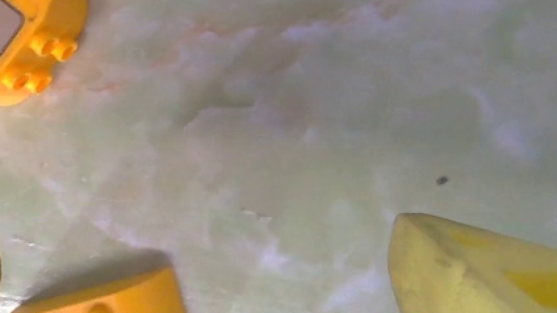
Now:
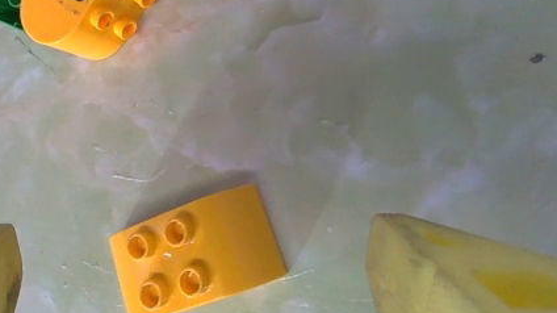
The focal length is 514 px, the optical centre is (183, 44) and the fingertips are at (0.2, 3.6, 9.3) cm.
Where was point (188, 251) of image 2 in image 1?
out of view
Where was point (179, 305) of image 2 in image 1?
out of view
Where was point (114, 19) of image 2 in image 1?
[30, 77]
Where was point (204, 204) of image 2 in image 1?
[124, 297]
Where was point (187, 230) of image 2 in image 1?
out of view
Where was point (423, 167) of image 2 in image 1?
[334, 267]
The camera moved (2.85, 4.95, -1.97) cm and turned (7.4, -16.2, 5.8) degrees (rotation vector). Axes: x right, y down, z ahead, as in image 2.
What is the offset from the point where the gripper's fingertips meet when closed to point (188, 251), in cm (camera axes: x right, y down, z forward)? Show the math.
In image 1: out of view, so can't triangulate
Depth ≈ 17.0 cm
Right of the camera = (x − centre x) × depth ÷ focal length = (188 − 183) × 17.0 ÷ 514 = 0.2 cm
Down from the camera = (y − centre y) × depth ÷ focal length = (251 − 44) × 17.0 ÷ 514 = 6.8 cm
Offset = (right, down, depth) − fingertips = (0.2, 6.8, 17.0) − (0.2, 3.6, 9.3) = (0.0, 3.2, 7.7) cm
Between the fingers? no
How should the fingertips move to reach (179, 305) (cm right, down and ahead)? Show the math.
In image 1: out of view, so can't triangulate
Depth ≈ 16.8 cm
Right of the camera = (x − centre x) × depth ÷ focal length = (179 − 183) × 16.8 ÷ 514 = -0.1 cm
Down from the camera = (y − centre y) × depth ÷ focal length = (305 − 44) × 16.8 ÷ 514 = 8.5 cm
Offset = (right, down, depth) − fingertips = (-0.1, 8.5, 16.8) − (0.2, 3.6, 9.3) = (-0.3, 4.9, 7.5) cm
Between the fingers? no
